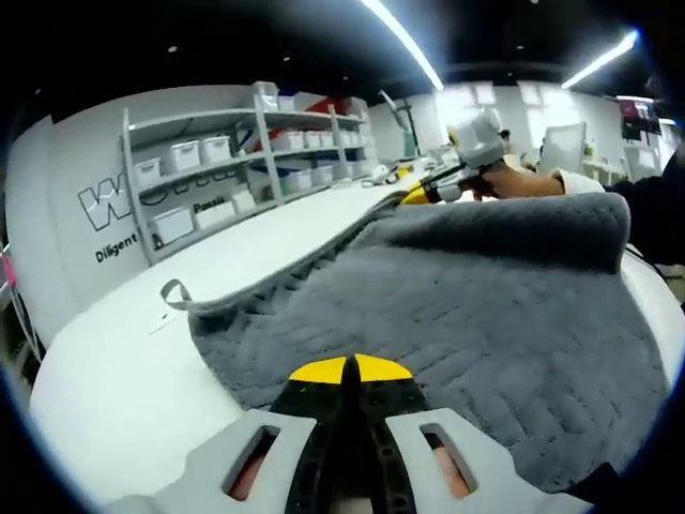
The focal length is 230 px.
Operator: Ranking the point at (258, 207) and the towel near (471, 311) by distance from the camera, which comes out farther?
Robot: the point at (258, 207)
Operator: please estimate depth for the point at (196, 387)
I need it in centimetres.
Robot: approximately 12.1 cm
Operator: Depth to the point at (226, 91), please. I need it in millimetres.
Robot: approximately 2195 mm
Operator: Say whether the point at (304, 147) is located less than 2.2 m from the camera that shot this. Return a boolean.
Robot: false
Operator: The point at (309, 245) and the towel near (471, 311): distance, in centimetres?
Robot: approximately 28.2 cm
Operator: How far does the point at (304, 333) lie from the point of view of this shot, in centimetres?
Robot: approximately 15.5 cm
